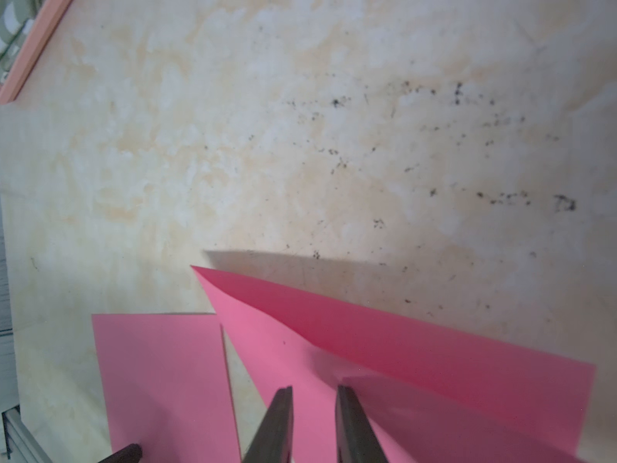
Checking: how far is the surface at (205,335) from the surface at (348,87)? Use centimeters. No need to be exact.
16 cm
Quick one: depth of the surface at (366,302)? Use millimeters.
111 mm
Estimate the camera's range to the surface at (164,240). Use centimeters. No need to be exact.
18 cm
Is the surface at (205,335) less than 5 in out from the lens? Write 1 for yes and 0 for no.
0
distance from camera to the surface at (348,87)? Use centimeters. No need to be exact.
11 cm
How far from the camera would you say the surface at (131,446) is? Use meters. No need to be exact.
0.22 m
